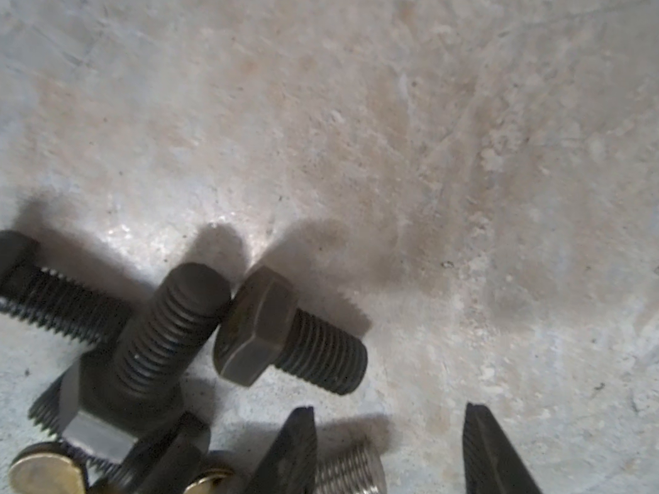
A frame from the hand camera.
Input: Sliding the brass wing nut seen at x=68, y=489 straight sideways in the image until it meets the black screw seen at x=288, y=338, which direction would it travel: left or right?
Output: Right.
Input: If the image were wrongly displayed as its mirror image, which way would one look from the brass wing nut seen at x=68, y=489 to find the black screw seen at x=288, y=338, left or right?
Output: Left.
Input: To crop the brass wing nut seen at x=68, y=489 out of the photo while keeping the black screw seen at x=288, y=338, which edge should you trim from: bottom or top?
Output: Bottom.
